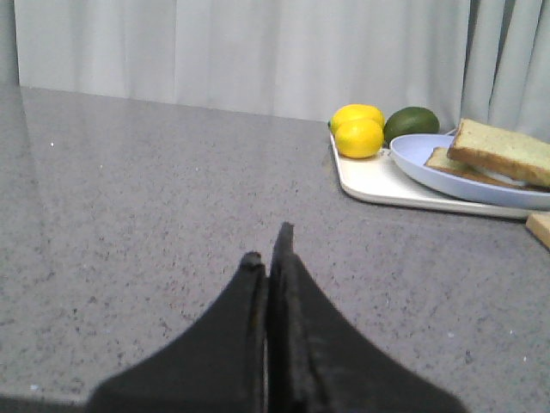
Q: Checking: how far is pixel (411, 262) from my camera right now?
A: ~35.3 cm.
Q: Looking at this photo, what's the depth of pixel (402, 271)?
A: ~33.9 cm.
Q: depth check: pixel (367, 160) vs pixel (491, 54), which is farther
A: Pixel (491, 54).
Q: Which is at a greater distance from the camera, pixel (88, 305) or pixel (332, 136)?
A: Pixel (332, 136).
